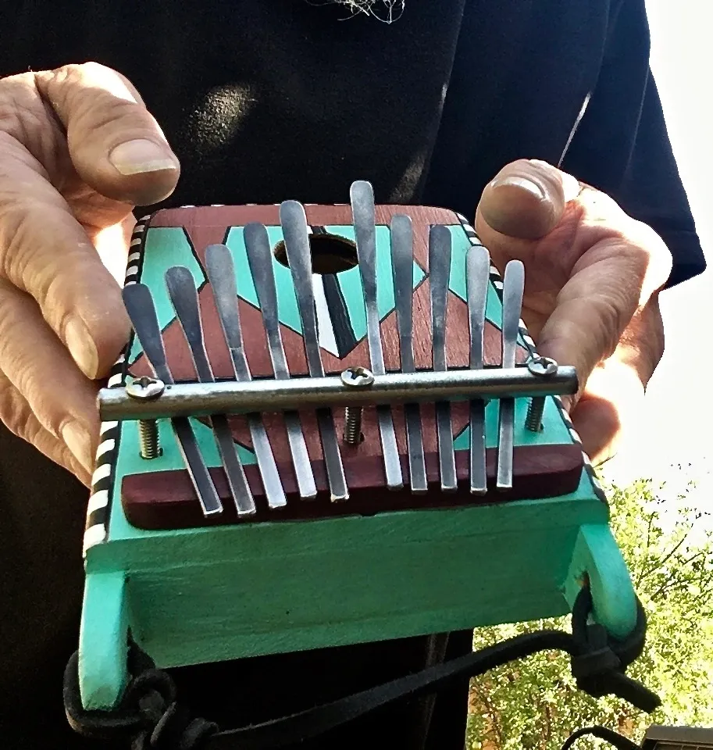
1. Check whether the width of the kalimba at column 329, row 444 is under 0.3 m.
Yes
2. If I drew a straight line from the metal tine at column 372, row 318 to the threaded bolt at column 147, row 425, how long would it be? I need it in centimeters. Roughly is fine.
My estimate is 7 cm.
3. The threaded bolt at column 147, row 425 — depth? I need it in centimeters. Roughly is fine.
Its depth is about 29 cm.
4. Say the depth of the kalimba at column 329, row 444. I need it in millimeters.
About 291 mm.
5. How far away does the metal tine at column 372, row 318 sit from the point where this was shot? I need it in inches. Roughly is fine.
Approximately 12 in.
